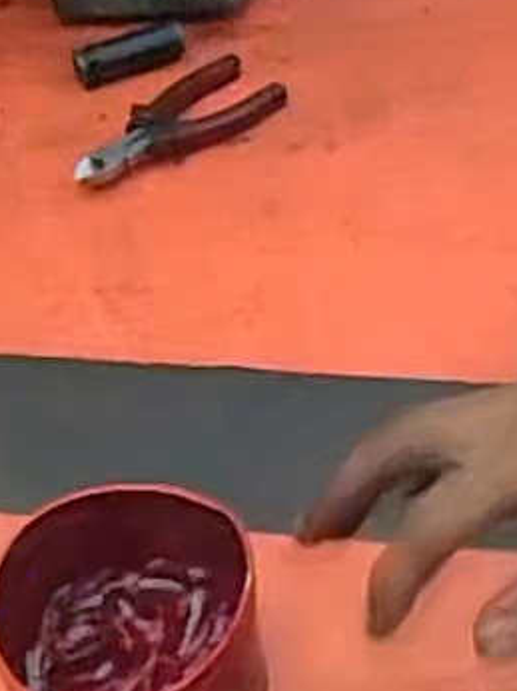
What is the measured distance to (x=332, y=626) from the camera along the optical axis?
50.2cm

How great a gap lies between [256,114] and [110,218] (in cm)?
12.7

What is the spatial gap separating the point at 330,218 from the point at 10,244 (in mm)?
194

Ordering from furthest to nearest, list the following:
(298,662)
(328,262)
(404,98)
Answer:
(404,98) → (328,262) → (298,662)

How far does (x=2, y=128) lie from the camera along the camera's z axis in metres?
0.799

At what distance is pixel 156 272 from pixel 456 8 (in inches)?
14.11

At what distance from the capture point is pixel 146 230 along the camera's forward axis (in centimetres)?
70.8

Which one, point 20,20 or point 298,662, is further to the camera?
point 20,20

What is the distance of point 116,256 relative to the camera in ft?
2.299

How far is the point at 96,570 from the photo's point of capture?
0.521m

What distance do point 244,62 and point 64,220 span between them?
0.194 metres

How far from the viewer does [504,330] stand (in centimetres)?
67.5

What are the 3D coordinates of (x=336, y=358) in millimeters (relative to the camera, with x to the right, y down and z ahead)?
(45, 7, 683)

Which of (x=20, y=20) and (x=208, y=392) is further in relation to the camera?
(x=20, y=20)

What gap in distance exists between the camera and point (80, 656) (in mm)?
506

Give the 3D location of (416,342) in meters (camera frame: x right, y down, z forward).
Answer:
(0.091, -0.002, 0.683)

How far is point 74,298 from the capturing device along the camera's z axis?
2.274 feet

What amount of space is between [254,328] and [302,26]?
0.301 metres

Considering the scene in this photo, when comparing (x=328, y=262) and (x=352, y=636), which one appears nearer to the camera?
(x=352, y=636)

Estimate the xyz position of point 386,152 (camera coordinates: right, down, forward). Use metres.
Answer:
(0.082, -0.124, 0.748)

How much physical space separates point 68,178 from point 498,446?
1.461 feet

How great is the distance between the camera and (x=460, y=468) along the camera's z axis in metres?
0.373

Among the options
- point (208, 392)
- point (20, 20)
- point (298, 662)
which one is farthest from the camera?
point (20, 20)
